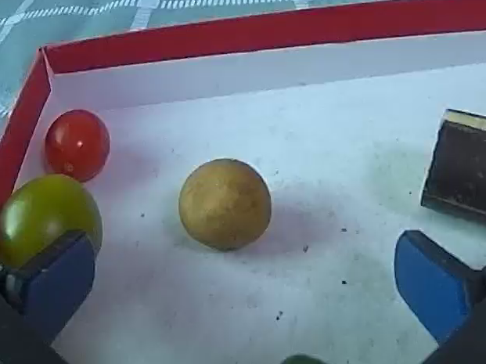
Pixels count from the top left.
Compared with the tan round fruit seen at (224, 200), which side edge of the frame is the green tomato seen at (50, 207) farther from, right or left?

right

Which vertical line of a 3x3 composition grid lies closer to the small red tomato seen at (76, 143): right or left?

left

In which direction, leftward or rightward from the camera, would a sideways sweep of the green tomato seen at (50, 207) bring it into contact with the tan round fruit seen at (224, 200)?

rightward

